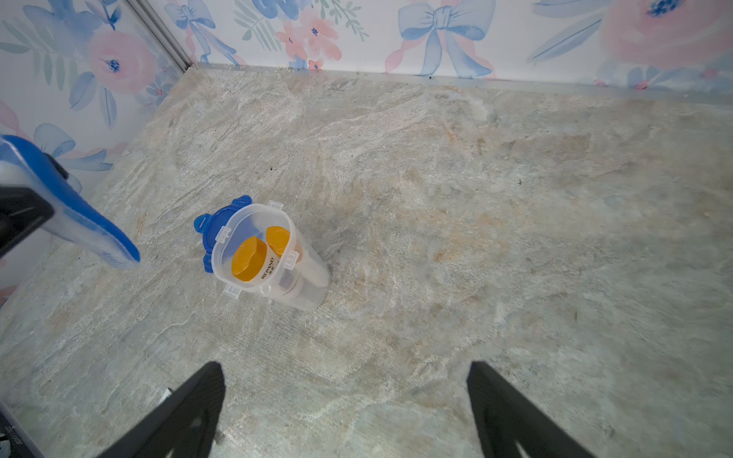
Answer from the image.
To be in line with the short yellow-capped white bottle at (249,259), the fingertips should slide four inches left.
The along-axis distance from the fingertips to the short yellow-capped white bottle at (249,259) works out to six inches.
